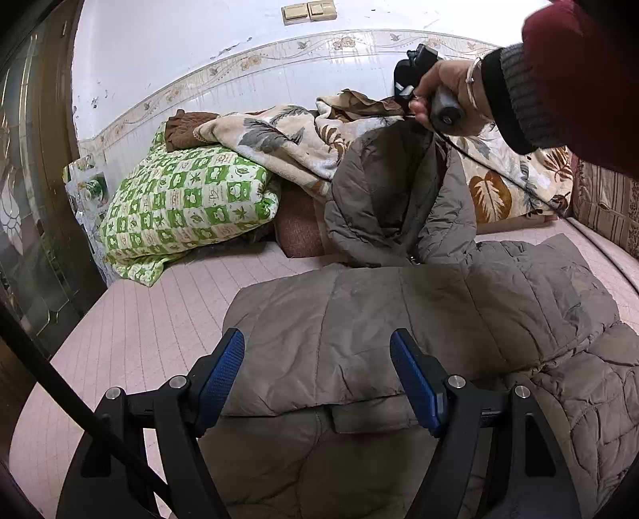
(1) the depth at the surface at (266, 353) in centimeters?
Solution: 18.8 cm
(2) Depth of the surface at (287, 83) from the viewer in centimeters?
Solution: 60.0 cm
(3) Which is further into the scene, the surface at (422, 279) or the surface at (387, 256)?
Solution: The surface at (387, 256)
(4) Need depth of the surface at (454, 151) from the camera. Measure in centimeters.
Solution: 36.2 cm
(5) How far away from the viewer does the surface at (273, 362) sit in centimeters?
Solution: 17.9 cm
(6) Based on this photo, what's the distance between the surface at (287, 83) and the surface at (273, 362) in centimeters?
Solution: 76.8 cm
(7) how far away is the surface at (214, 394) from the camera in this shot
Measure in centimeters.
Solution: 7.2 cm
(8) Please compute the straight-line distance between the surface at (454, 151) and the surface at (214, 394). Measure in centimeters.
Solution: 47.8 cm
